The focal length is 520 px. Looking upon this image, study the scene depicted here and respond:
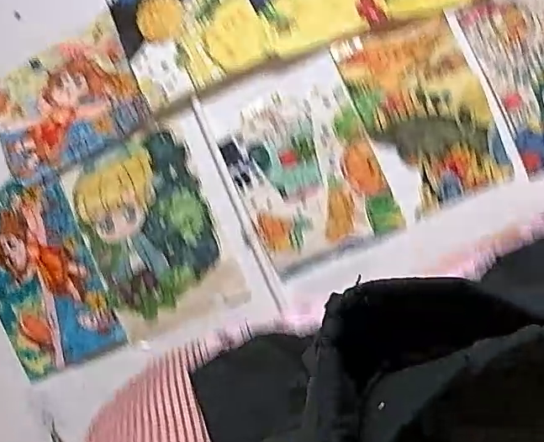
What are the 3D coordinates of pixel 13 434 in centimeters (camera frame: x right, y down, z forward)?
(-56.1, 42.8, 93.9)

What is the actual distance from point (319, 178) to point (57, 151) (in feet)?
1.63

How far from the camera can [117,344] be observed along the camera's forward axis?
93.7cm

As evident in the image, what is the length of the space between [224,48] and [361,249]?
0.45 metres

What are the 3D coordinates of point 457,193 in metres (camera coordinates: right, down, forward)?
(0.350, -0.055, 0.948)

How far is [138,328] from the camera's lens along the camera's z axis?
937 millimetres

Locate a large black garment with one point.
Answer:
(533, 356)

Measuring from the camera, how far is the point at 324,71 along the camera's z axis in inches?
36.97

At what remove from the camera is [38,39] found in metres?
0.93

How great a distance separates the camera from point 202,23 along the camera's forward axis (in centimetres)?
92.4

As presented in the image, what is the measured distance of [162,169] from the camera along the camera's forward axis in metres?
0.93

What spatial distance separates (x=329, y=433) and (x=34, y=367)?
1007 mm

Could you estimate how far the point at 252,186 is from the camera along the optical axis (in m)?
0.94

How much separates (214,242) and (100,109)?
0.33 metres

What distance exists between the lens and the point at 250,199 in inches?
36.99
